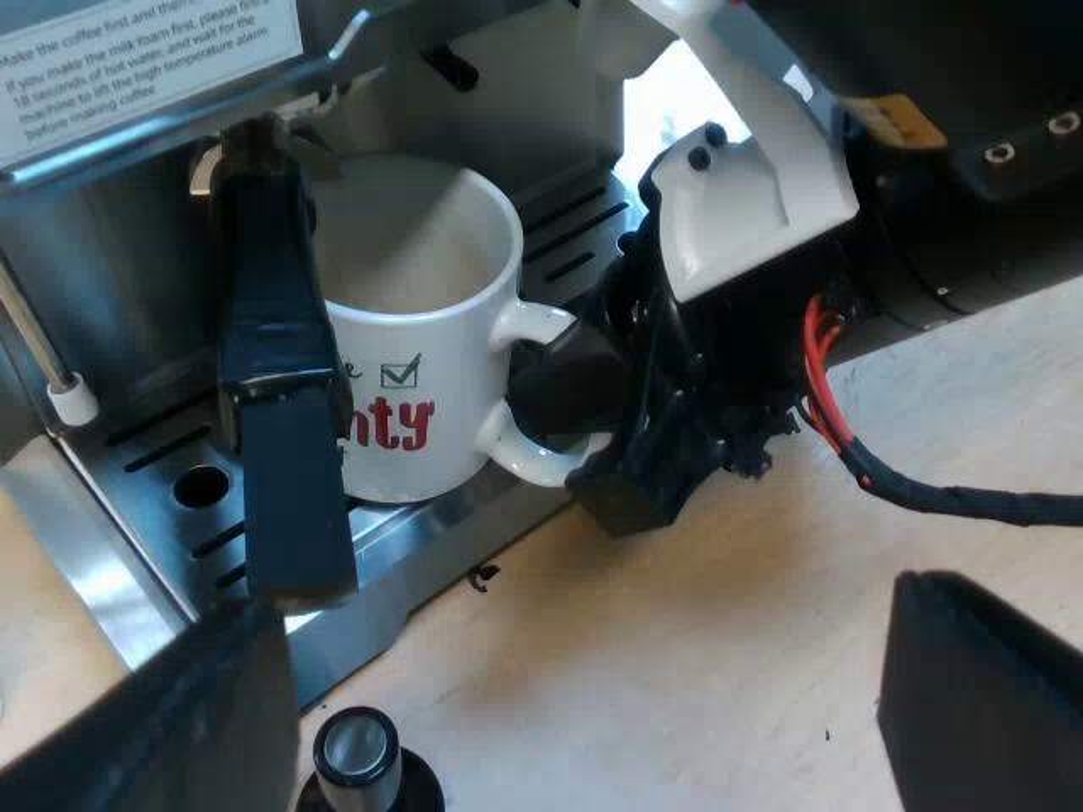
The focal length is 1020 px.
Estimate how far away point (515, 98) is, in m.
0.442
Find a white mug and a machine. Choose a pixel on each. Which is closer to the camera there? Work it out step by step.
White mug: pixel (418, 237), depth ≈ 35.4 cm
Machine: pixel (897, 198), depth ≈ 22.0 cm
Compare the depths: 22.0 < 35.4
Answer: machine
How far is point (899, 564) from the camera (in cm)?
43.7
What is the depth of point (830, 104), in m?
0.221
